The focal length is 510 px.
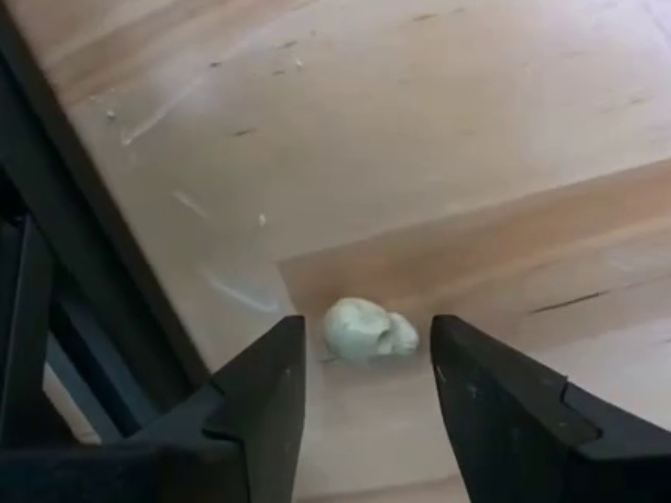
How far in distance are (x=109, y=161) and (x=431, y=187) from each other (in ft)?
0.22

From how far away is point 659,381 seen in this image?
10.2 cm

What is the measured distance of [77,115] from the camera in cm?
10.2

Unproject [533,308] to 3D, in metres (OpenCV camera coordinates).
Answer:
(0.039, 0.011, 0.101)

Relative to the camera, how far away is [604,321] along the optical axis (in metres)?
0.10

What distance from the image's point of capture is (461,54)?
0.08 meters

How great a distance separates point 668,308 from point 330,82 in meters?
0.07

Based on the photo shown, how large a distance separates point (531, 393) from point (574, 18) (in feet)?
0.18

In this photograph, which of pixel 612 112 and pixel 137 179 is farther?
pixel 137 179

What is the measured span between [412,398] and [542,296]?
39mm

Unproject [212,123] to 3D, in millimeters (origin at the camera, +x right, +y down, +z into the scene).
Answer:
(-23, -25, 97)

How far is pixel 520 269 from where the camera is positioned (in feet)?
0.32

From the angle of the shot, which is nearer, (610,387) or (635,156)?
(635,156)

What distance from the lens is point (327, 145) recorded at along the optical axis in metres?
0.09

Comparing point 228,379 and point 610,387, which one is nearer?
point 228,379

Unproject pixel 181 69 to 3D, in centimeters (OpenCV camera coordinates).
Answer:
(-2.9, -3.4, 9.3)

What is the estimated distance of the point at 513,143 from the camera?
3.43 inches

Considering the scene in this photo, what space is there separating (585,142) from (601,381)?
5.1 cm

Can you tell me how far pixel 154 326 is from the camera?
11.4 cm

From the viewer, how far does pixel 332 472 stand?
136 mm
